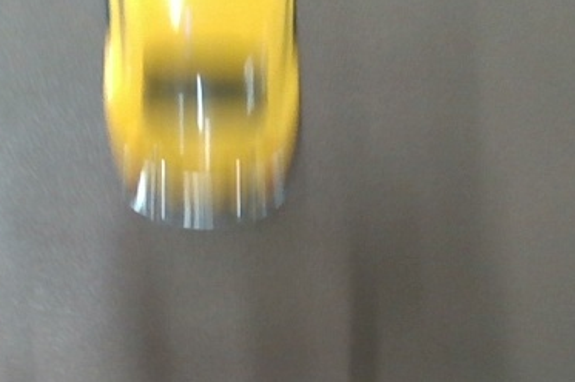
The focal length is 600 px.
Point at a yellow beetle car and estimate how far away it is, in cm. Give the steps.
Position in the image: (201, 53)
Edges: (105, 62), (298, 62)
Size in pixels = 298 - 105 = 193 px
Actual size ≈ 4.7 cm
Distance = focal length · actual size / size in pixels = 600 · 4.7 / 193 = 14.6 cm
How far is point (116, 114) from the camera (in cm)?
14.3
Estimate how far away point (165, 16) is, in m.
0.132
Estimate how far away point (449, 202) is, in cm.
16.5
